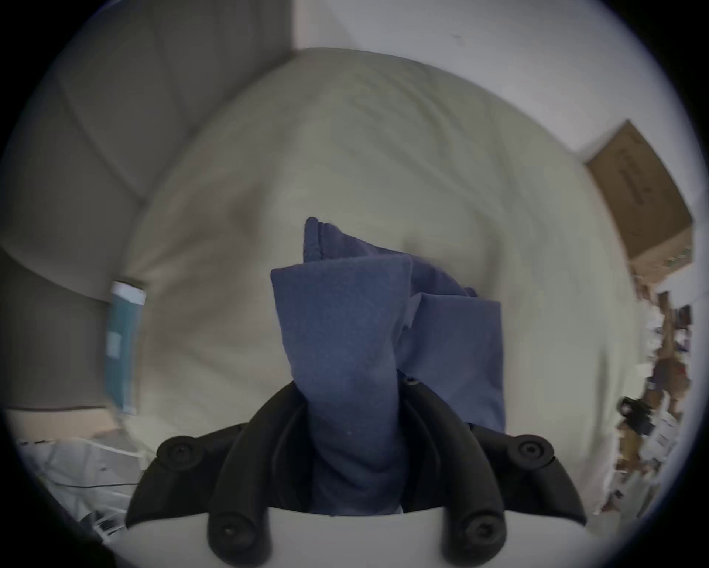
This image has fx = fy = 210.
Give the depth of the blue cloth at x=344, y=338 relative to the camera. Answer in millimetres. 77 millimeters
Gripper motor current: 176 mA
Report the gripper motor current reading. The gripper motor current is 176 mA.
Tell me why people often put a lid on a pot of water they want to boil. A lid traps heat, so the water boils faster.
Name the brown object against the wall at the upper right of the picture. a cardboard box
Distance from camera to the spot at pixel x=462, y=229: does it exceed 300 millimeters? No
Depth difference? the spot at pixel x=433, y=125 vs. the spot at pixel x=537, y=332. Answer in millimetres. 96 millimeters
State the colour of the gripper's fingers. The gripper's fingers are black.
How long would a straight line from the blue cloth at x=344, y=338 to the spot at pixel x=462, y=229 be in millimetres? 228 millimeters
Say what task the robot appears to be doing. folding or handling fabric
